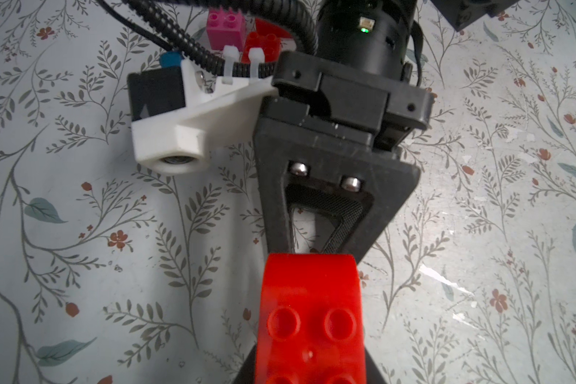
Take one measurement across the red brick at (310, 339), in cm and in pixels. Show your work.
Actual size ≈ 3.1 cm
Edge pixels: (258, 339), (364, 341)
Apparent size = √((364 − 258)² + (341 − 339)²) = 106 px
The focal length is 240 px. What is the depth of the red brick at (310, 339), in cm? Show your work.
Depth = focal length × actual size / apparent size = 240 × 3.1 / 106 = 7.0 cm
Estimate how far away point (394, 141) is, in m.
0.114
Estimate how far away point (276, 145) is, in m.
0.099
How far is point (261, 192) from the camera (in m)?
0.111
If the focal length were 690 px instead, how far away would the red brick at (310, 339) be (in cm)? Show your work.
Depth = focal length × actual size / apparent size = 690 × 3.1 / 106 = 20.2 cm
